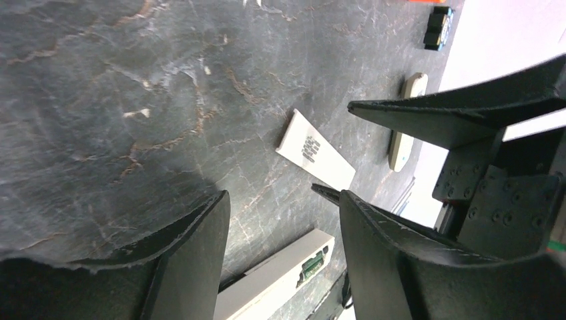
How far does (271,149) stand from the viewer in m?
0.176

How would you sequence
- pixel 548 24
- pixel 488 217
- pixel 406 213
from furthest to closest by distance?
pixel 406 213 > pixel 548 24 > pixel 488 217

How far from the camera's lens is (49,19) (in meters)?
0.075

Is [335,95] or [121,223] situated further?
[335,95]

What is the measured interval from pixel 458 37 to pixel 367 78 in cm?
46.2

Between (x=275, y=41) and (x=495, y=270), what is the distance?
13.7 centimetres

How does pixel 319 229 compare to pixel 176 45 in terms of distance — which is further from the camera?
pixel 319 229

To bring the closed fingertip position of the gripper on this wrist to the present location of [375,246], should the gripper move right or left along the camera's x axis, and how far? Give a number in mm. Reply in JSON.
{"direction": "right", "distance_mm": 28}

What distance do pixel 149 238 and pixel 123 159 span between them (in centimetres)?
3.3

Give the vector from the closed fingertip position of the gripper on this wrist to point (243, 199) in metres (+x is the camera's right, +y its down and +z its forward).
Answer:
(-0.024, 0.004, 0.019)

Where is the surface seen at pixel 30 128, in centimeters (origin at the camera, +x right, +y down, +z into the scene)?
(-7.1, -0.9, 7.9)

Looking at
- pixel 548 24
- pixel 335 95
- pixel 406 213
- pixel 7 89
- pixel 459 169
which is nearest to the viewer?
pixel 7 89

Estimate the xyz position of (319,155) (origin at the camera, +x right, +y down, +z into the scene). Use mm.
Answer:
(25, -5, 228)

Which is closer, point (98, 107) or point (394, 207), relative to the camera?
point (98, 107)

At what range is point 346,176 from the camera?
0.296m

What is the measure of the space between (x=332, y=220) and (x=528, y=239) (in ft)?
0.671

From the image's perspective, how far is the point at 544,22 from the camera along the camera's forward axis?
1.692 feet

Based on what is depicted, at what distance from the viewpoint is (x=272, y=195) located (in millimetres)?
194

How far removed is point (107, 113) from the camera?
93 millimetres

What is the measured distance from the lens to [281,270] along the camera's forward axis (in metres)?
0.202

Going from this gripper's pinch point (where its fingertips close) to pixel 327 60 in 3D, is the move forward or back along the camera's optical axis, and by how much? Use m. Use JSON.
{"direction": "forward", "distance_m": 0.047}

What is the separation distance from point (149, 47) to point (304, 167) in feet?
0.455

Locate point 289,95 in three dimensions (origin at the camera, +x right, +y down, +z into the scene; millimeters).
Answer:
(1, -39, 173)

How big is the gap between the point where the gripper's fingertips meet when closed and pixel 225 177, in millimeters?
32

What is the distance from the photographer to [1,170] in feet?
0.252

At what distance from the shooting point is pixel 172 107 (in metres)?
0.112

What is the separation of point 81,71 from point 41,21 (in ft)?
0.047
